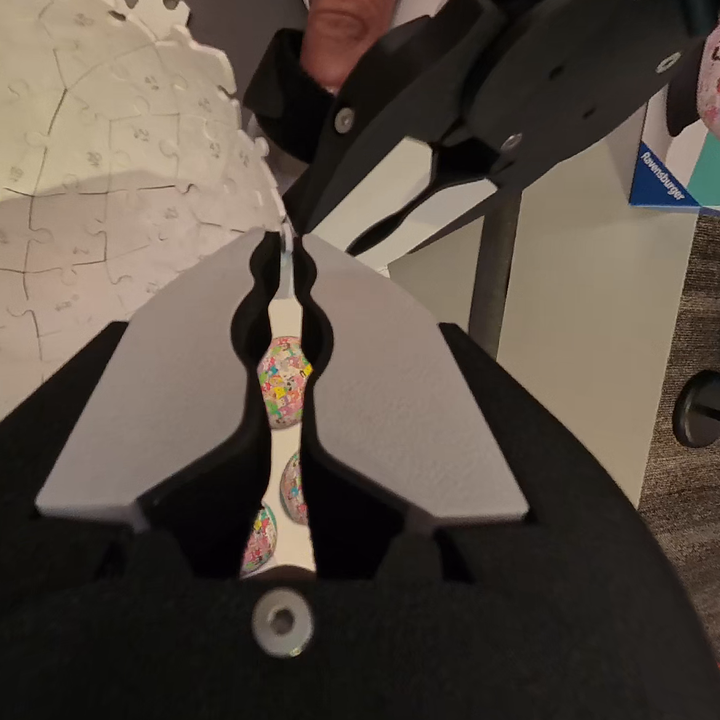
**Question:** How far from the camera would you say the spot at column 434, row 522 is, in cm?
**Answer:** 6.8 cm.

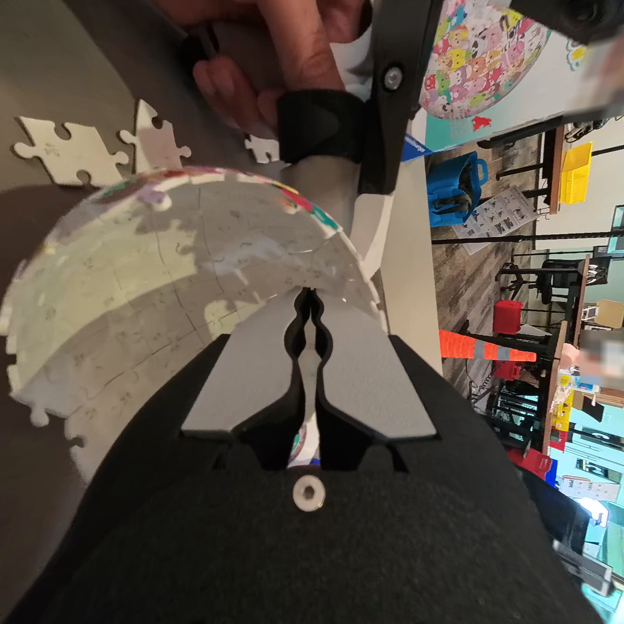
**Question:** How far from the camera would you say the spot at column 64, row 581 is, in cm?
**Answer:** 4.1 cm.

